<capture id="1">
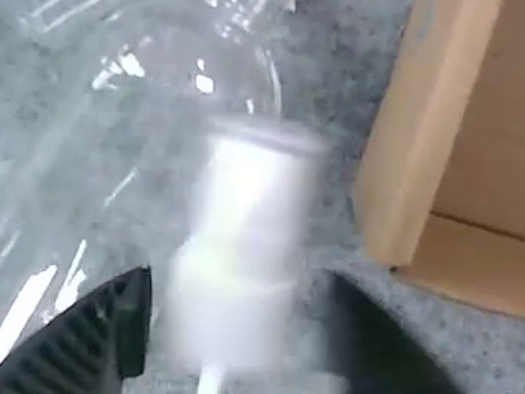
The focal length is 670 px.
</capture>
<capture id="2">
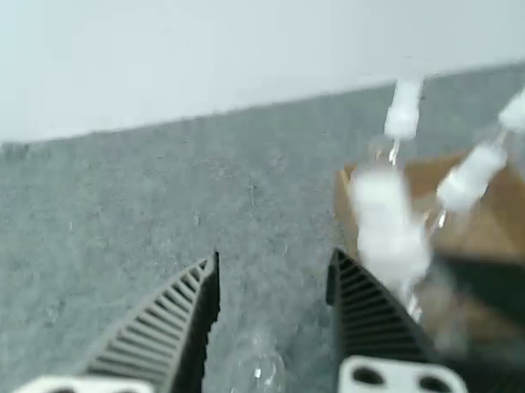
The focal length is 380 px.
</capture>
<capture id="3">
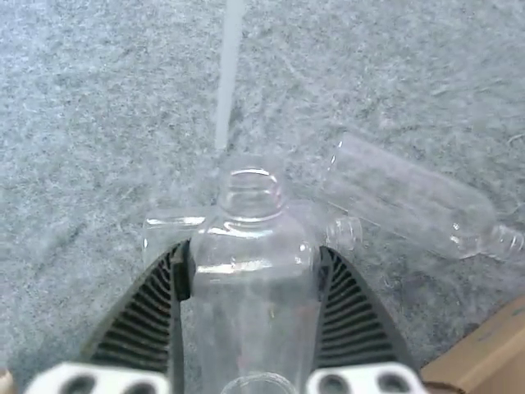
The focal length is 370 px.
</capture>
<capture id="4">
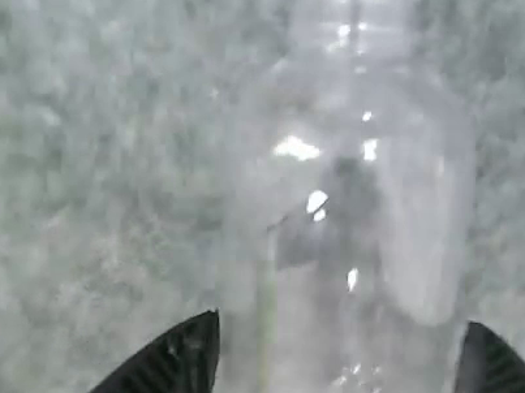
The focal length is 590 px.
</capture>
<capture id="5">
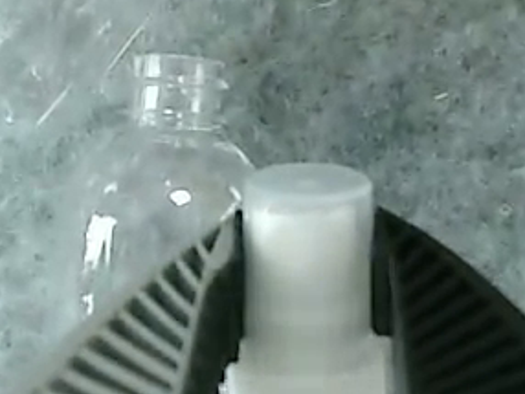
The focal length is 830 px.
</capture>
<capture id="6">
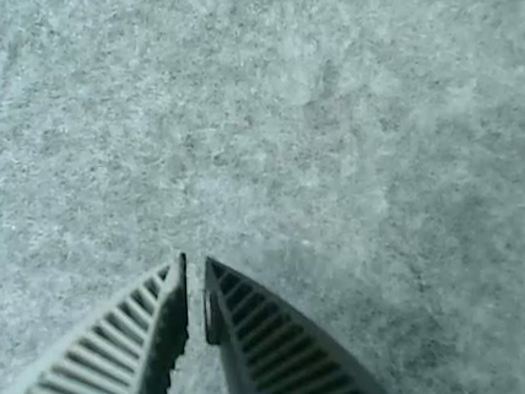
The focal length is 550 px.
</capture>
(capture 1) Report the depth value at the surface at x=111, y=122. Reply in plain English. Relative to the camera, the surface at x=111, y=122 sits at a depth of 155 millimeters.
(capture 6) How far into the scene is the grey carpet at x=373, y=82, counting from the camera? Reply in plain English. The distance from the camera to the grey carpet at x=373, y=82 is 167 millimeters.
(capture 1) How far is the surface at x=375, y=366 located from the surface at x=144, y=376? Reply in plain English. In the real scene, the surface at x=375, y=366 and the surface at x=144, y=376 are separated by 79 millimeters, point to point.
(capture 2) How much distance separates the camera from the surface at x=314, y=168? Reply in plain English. The surface at x=314, y=168 has a depth from the camera of 394 millimeters.
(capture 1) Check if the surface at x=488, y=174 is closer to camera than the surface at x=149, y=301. nope
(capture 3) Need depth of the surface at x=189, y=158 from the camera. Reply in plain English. The depth of the surface at x=189, y=158 is 238 millimeters.
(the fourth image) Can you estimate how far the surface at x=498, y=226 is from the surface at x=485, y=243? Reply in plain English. The straight-line distance between the surface at x=485, y=243 and the surface at x=498, y=226 is 4 millimeters.
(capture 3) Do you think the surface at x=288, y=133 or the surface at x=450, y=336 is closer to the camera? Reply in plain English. Comparing how far the surface at x=288, y=133 and the surface at x=450, y=336 are from the camera, the nearer is the surface at x=450, y=336.
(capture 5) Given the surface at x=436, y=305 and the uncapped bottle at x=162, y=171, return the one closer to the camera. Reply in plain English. Of the uncapped bottle at x=162, y=171 and the surface at x=436, y=305, the one nearer the lens is the surface at x=436, y=305.
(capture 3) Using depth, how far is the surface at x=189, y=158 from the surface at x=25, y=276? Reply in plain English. Between the surface at x=189, y=158 and the surface at x=25, y=276, the distance is 113 millimeters.
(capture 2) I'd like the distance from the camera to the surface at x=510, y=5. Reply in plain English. From the lens, the surface at x=510, y=5 is about 476 millimeters away.
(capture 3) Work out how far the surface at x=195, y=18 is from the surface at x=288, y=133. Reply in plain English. The real-world distance between the surface at x=195, y=18 and the surface at x=288, y=133 is approximately 128 millimeters.
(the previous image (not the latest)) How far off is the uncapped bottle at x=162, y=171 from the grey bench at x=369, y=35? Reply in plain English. Measured in 3D, the distance from the grey bench at x=369, y=35 to the uncapped bottle at x=162, y=171 is 52 millimeters.
